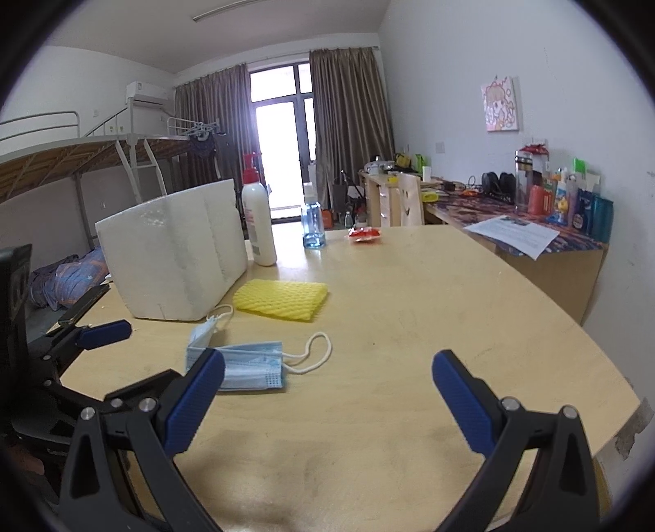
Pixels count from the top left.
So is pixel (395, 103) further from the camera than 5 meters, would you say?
No
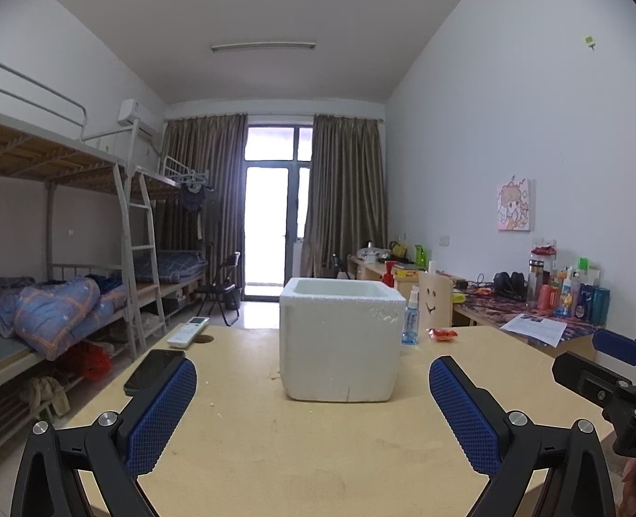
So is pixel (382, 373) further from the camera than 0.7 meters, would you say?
No
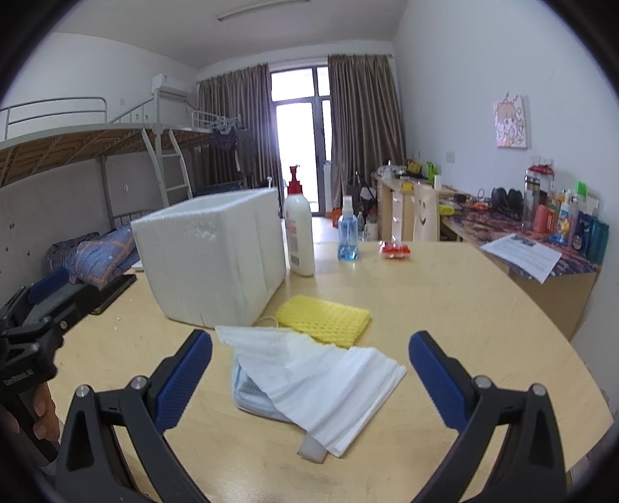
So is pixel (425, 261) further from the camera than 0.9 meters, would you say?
No
